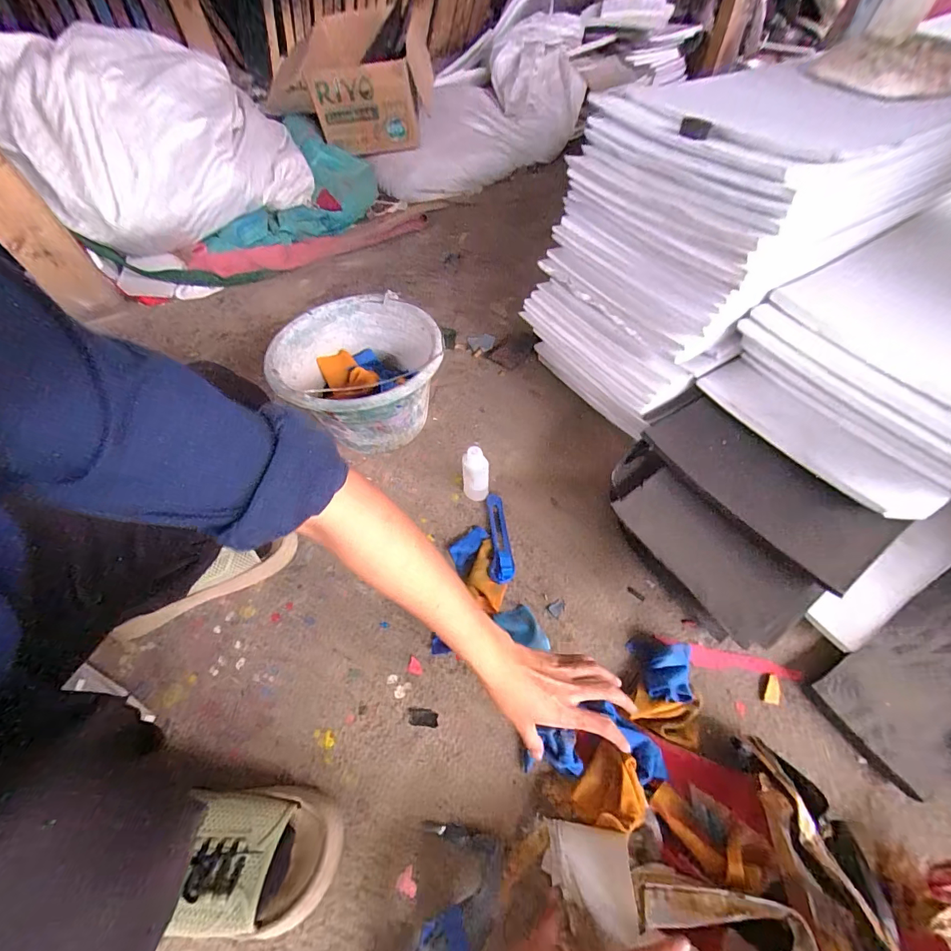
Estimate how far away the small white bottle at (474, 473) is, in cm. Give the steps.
Opposite edges: (475, 445), (475, 502)
True span parallel to the image plane: about 8.1 cm
Span in the image = 502 - 445 = 57 px
Focal length: about 400 px
Depth = focal length * true span / span in the image = 400 * 8.1 / 57 = 56.8 cm
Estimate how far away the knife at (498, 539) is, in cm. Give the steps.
Opposite edges: (497, 494), (503, 584)
True span parallel to the image plane: about 12.5 cm
Span in the image = sqrt((503 - 497)^2 + (584 - 494)^2) = 90 px
Depth = focal length * true span / span in the image = 400 * 12.5 / 90 = 55.6 cm
